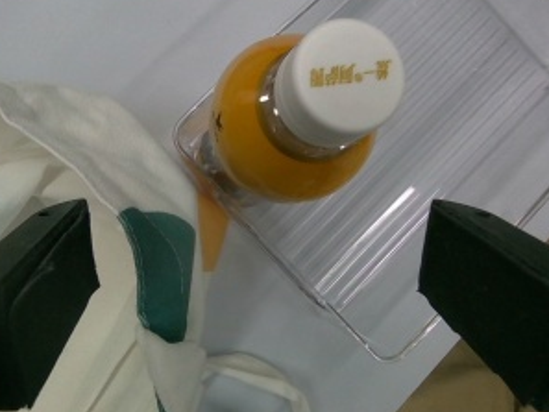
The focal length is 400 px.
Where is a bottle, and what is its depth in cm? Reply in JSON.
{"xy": [309, 87], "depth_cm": 9.5}
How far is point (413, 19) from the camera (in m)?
0.283
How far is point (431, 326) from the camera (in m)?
0.267
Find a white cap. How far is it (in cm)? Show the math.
Position in the image: (339, 76)
Endpoints: (292, 131), (386, 37)
Span in the image = √((386 - 292)² + (131 - 37)²) = 133 px
Real span ≈ 3.2 cm
Distance = focal length · real span / span in the image = 400 · 3.2 / 133 = 9.6 cm
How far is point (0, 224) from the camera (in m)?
0.185
